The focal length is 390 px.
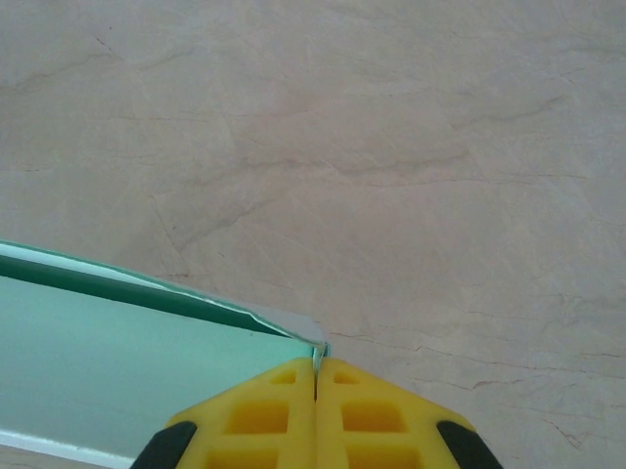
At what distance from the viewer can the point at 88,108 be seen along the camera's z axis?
10.40 inches

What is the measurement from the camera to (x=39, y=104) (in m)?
0.264

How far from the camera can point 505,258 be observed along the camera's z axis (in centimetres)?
23.5

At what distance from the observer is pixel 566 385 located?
20.8cm

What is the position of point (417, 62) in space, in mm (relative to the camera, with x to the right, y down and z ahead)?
(84, -134, 294)

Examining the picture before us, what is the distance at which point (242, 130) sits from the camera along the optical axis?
0.263 metres

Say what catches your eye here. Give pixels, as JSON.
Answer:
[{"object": "box", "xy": [118, 371]}]

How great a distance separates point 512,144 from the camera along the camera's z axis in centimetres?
26.9

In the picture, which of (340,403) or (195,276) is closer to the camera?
(340,403)

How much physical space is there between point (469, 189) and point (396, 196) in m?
0.050

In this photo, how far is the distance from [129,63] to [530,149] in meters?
0.296

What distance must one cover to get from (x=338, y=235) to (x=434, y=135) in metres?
0.104

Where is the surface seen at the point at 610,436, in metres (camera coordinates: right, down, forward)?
(0.158, 0.105, 0.200)

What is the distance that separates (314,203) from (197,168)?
0.263ft

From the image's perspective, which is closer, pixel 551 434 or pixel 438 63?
pixel 551 434

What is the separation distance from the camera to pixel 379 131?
267 millimetres

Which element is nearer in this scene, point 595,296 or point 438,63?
point 595,296

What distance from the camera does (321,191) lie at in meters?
0.247
